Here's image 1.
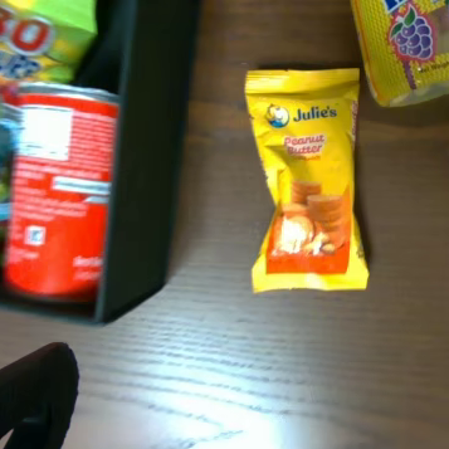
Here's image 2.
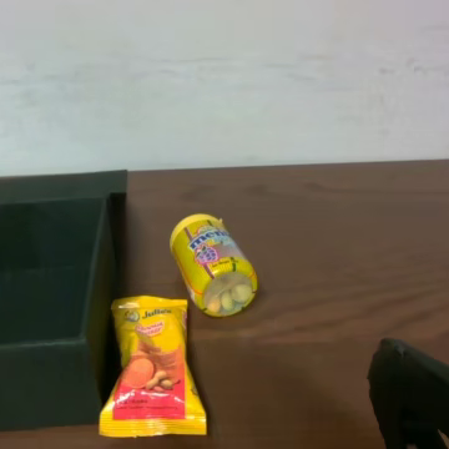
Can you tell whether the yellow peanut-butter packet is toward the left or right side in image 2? left
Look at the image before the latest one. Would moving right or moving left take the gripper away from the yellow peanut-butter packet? left
